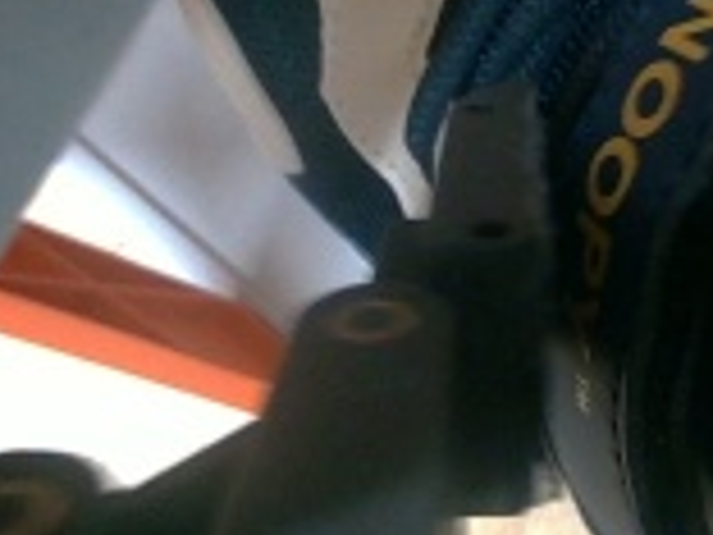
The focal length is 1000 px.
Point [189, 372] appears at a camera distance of 17.5 cm.
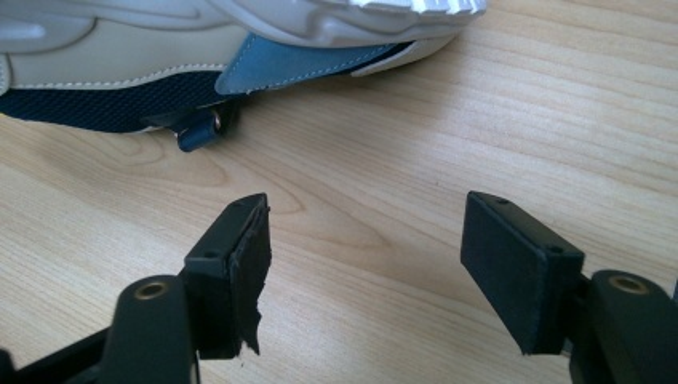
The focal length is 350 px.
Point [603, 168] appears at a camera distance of 13.8 cm.
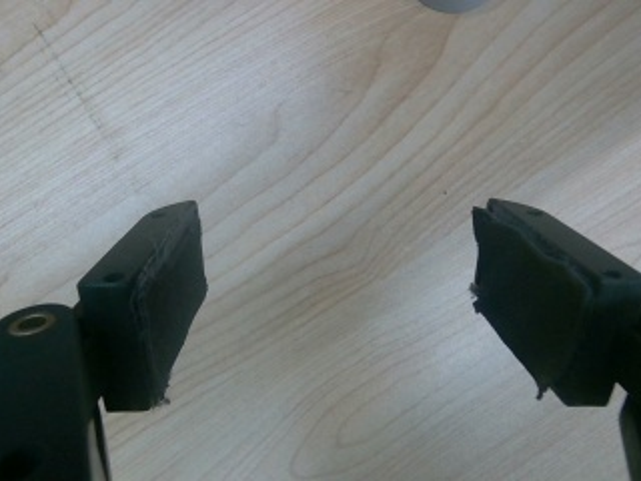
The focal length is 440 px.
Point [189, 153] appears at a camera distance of 18.4 cm.
